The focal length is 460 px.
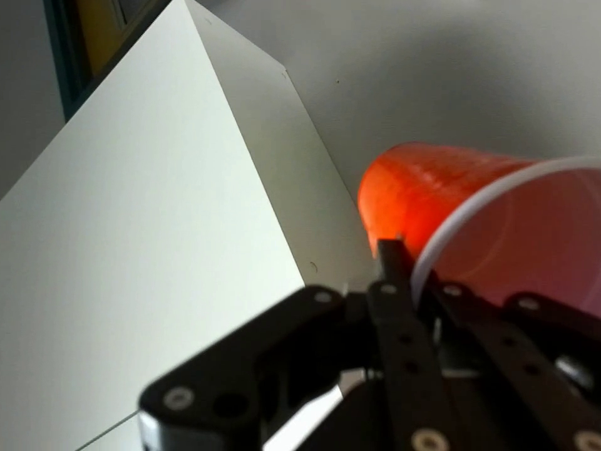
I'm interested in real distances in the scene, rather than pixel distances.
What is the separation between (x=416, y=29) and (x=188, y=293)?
601 mm

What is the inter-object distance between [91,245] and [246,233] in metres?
0.391

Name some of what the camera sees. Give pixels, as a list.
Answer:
- red cup [432, 182]

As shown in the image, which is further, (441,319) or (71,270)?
(71,270)

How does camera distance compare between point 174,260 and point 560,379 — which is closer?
point 560,379

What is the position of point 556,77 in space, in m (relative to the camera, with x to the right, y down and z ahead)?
(0.382, -0.221, 0.685)

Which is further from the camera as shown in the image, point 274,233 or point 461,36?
point 461,36

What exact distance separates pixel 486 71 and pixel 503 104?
0.212 feet

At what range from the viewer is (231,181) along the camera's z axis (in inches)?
25.65

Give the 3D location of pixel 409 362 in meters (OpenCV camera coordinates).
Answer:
(0.021, 0.027, 0.090)

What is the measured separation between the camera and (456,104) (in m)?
0.767

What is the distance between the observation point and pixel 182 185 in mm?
714

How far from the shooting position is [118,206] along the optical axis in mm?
812

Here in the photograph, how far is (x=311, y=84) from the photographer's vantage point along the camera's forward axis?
37.24 inches

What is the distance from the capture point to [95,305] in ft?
2.743

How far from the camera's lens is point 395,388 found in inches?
3.20

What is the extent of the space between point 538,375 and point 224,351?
0.063m

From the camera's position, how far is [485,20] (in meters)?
0.750
